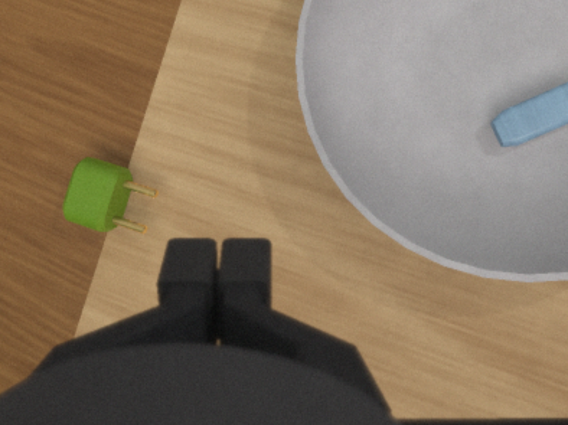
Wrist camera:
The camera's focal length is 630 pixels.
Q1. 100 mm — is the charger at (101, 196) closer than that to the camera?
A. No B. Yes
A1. A.

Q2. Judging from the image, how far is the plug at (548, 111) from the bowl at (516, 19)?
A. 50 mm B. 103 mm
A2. A.

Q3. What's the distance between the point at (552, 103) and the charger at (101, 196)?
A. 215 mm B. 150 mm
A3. A.

